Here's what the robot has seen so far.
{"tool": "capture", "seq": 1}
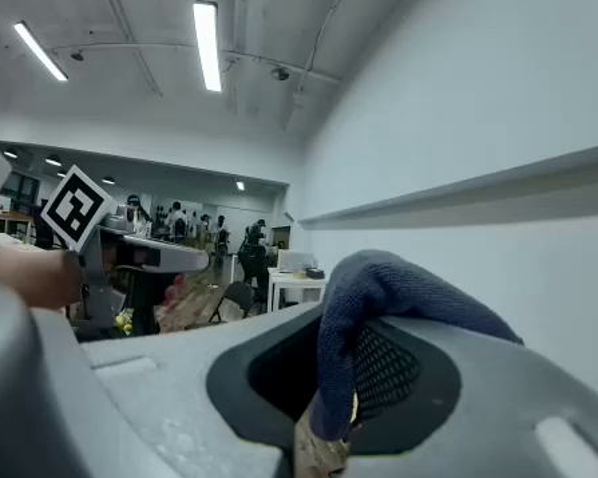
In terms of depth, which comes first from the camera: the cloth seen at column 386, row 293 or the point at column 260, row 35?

The cloth seen at column 386, row 293

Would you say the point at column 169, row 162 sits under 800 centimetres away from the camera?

Yep

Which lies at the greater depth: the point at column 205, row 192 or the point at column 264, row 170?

The point at column 205, row 192

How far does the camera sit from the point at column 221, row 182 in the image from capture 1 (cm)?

~463 centimetres

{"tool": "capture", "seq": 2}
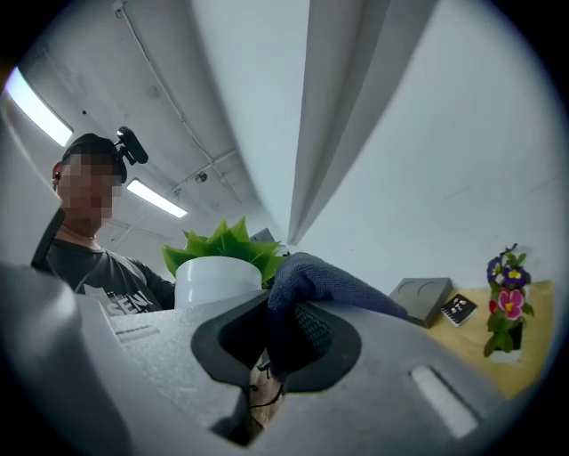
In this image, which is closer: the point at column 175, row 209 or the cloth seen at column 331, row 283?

The cloth seen at column 331, row 283

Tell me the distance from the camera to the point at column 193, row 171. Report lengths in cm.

~195 centimetres

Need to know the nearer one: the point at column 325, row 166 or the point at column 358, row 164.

The point at column 358, row 164

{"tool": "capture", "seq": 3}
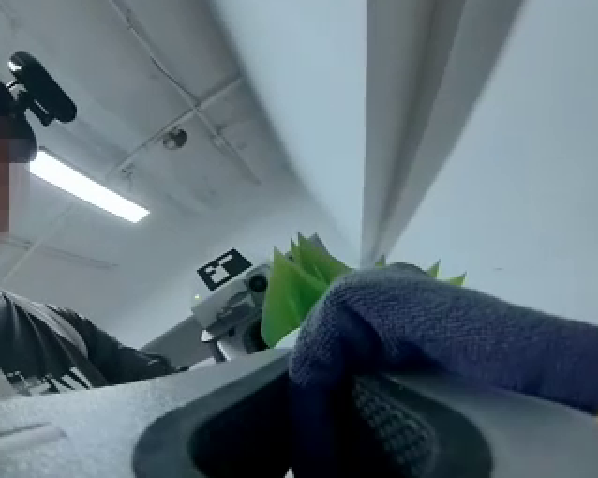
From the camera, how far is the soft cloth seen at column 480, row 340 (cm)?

~8 centimetres

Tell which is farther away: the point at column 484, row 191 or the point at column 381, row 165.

The point at column 381, row 165

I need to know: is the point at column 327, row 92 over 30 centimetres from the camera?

Yep

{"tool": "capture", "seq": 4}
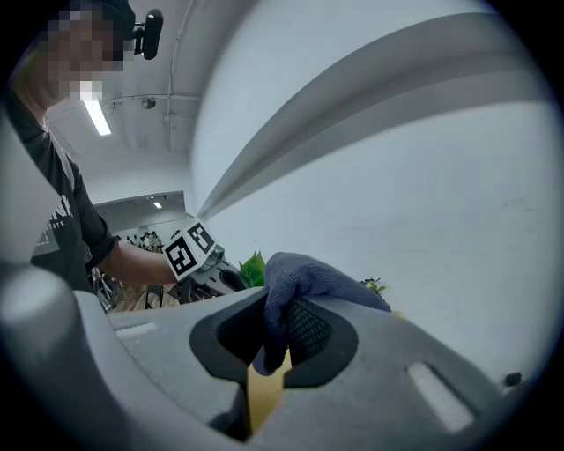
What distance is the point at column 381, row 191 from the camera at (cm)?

~33 centimetres

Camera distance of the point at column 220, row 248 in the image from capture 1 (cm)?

~474 centimetres

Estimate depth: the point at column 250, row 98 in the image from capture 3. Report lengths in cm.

~234 centimetres

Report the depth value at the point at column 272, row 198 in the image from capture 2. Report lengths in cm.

~151 centimetres

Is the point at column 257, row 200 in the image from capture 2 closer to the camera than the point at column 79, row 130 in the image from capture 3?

Nope

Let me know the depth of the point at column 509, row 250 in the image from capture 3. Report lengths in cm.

~66 centimetres

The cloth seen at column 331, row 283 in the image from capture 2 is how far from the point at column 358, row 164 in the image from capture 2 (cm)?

~51 centimetres

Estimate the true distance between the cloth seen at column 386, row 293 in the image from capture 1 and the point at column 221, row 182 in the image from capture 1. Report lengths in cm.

~509 centimetres

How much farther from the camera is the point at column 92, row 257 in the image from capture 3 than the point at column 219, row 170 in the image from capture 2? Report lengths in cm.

104 centimetres

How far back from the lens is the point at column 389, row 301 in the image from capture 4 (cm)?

~34 centimetres

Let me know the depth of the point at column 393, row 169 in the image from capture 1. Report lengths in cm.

~99 centimetres

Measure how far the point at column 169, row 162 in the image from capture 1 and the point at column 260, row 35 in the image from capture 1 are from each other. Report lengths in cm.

~251 centimetres

